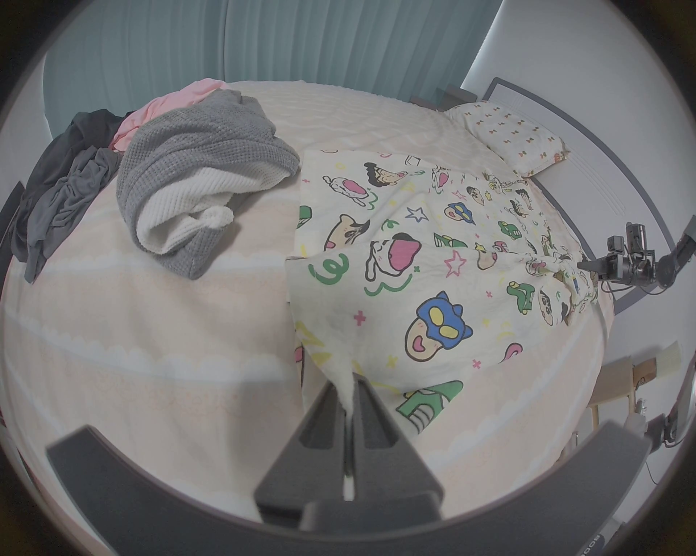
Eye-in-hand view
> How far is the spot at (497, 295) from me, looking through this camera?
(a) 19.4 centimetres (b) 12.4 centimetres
(b) 12.4 centimetres
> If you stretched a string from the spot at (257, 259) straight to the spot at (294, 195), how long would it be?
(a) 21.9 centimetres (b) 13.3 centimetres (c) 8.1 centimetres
(c) 8.1 centimetres
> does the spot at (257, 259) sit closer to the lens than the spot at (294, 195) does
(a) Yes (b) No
(a) Yes
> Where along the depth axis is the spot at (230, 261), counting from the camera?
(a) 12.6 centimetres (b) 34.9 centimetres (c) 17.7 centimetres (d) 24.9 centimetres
(a) 12.6 centimetres
